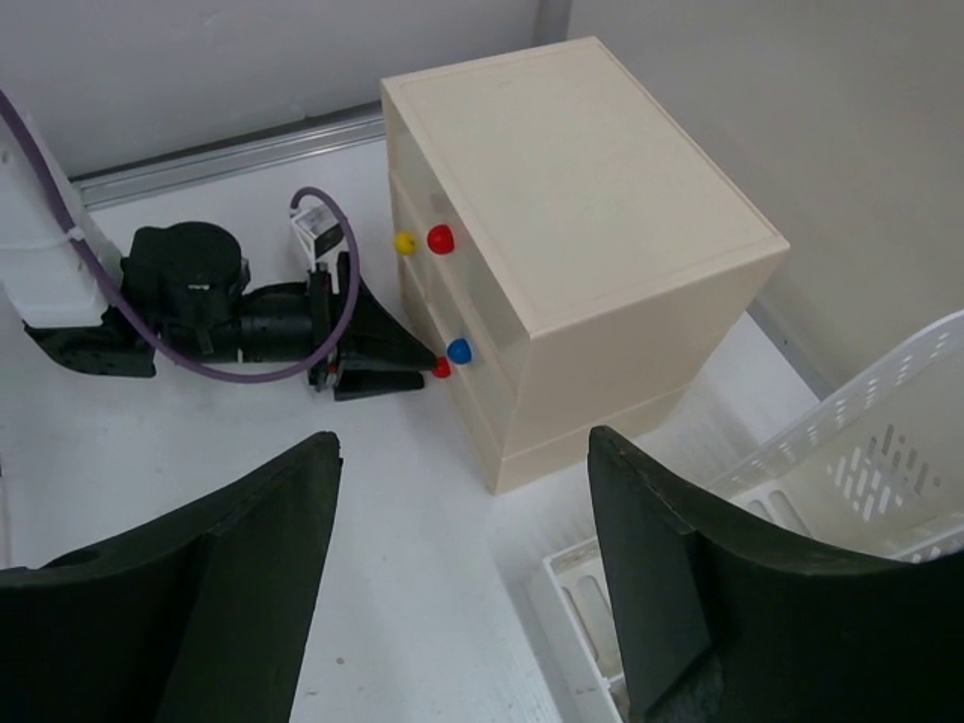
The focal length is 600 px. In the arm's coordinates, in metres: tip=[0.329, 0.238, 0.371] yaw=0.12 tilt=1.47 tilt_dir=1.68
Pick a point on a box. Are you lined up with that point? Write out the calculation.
Box: pixel (583, 255)
Where the gripper would land if it went straight down: (433, 656)
Gap right in the picture ≈ 0.069 m
Gap up in the picture ≈ 0.166 m
Picture right, in the arm's axes = (cos(yaw), sin(yaw)) = (cos(0.12), sin(0.12)) = (0.993, 0.120)
Picture up, in the arm's axes = (-sin(yaw), cos(yaw)) = (-0.120, 0.993)
Move = gap right × picture right + gap up × picture up = 0.069 × (0.993, 0.120) + 0.166 × (-0.120, 0.993) = (0.049, 0.173) m
Target = tip + move = (0.329, 0.238) + (0.049, 0.173) = (0.378, 0.411) m
Length of the move = √(0.049² + 0.173²) = 0.180 m
Lined up (within 0.02 m)? 0.180 ≥ 0.02, so no
